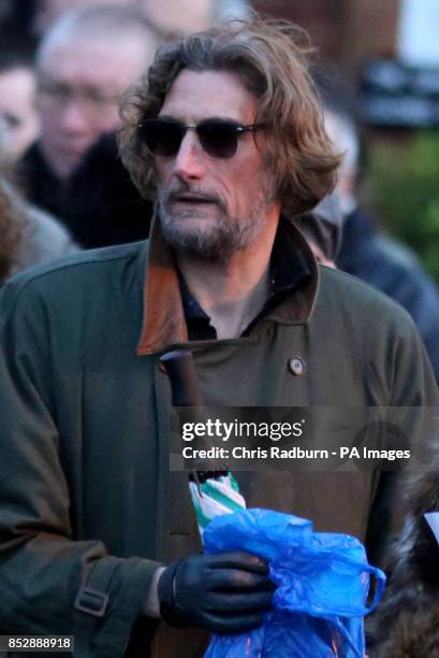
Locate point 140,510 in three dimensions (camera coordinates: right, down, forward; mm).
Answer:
(-174, 396, 6555)

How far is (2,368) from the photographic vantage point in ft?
21.6

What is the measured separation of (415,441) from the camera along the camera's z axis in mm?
7030

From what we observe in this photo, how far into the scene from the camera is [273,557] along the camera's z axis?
5.99 metres

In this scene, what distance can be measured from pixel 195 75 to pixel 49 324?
2.44 feet

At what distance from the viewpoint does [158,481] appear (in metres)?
6.54

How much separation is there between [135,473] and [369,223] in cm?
517

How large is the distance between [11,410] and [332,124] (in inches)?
171

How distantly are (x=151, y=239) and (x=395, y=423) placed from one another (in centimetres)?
72

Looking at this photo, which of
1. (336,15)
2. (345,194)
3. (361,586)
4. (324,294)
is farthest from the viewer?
(336,15)

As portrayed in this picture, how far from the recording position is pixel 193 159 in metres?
6.84

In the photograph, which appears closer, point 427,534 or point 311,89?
point 427,534

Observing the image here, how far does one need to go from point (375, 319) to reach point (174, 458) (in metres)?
0.87

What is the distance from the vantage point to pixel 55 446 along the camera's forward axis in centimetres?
657

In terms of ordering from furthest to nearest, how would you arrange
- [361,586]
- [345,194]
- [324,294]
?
[345,194]
[324,294]
[361,586]

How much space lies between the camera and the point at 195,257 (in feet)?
22.9

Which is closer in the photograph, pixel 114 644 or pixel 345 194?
pixel 114 644

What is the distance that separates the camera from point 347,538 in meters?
6.06

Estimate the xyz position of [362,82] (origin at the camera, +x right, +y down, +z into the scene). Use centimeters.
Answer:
(115, -199, 2422)

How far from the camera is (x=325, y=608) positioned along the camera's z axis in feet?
19.5

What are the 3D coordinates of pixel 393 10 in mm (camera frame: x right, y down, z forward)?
(1473, -2695, 25372)

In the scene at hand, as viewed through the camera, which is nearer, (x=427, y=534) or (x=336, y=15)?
(x=427, y=534)

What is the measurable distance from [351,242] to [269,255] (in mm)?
3796
